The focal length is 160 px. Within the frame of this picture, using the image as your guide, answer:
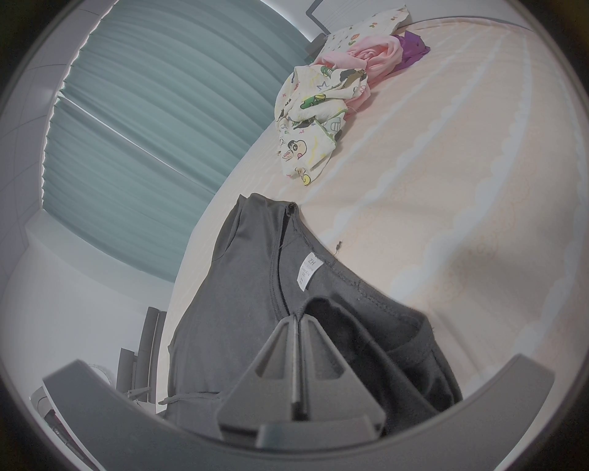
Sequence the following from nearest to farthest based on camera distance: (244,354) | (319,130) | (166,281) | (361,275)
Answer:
(361,275) → (244,354) → (319,130) → (166,281)

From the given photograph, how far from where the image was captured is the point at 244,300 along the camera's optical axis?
18.7cm

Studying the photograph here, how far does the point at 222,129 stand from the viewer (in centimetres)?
119.1

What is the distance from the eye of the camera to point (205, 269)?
1.294 feet

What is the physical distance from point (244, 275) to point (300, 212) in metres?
0.118

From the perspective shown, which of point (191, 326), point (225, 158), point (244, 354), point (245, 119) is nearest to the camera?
point (244, 354)

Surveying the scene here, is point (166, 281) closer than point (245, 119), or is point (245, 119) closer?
point (245, 119)

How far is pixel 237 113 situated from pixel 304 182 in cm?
145.5

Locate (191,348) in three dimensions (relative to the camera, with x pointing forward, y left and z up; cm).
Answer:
(24.3, 20.6, -22.6)

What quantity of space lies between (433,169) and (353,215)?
0.259 ft

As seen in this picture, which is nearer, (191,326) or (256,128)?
(191,326)

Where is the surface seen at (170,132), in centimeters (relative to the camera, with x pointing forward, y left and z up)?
(104.1, 111.8, 92.6)

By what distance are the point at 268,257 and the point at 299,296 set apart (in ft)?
0.252

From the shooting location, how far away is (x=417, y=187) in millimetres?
103

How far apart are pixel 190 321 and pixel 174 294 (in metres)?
0.579

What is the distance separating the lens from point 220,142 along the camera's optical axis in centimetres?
125.6

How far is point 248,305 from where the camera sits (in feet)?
0.582

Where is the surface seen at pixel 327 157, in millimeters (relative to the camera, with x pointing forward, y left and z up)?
(208, -47, 110)

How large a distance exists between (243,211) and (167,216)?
1.845 metres

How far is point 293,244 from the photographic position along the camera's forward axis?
175 mm

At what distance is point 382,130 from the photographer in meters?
0.159

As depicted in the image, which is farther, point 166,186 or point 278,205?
point 166,186

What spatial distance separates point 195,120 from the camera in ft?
3.491
